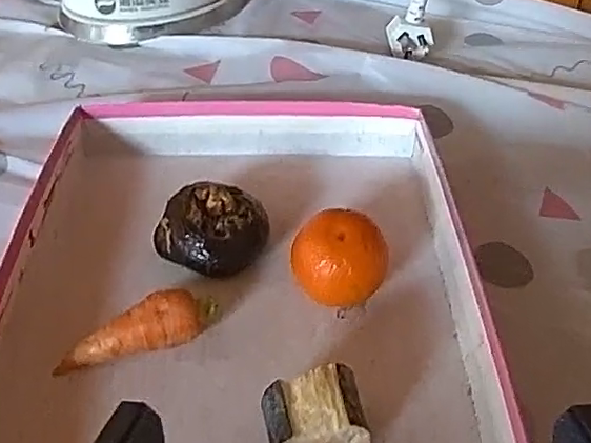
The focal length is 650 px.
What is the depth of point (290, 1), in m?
0.505
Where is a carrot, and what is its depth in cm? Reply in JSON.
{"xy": [164, 319], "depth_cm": 23.2}
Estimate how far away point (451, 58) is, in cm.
45.9
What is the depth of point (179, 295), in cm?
23.8
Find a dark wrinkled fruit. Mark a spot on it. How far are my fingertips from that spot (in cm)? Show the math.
Where the fingertips would meet: pixel (353, 406), depth ≈ 13.1 cm
Dark wrinkled fruit: pixel (211, 228), depth ≈ 26.5 cm
Forward = object depth - fingertip depth = 26.5 - 13.1 = 13.4 cm
Right of the fingertips ≈ -5.9 cm
Down from the fingertips ≈ -3.8 cm
Distance = √(forward² + right² + down²) = √(13.4² + (-5.9)² + (-3.8)²) = 15.1 cm
